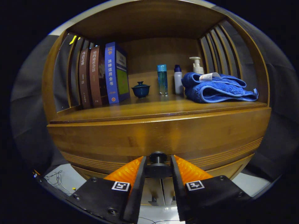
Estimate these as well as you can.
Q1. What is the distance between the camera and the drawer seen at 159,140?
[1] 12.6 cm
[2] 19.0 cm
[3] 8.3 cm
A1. [1] 12.6 cm

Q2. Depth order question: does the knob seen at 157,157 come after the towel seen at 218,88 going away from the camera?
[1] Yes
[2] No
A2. [2] No

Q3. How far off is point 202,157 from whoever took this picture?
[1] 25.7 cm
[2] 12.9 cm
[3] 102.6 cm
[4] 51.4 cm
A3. [2] 12.9 cm

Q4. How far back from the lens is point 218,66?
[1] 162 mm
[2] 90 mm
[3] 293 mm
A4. [3] 293 mm

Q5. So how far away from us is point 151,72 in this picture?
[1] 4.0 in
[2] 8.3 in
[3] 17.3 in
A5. [3] 17.3 in

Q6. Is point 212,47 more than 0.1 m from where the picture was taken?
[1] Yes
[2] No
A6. [1] Yes

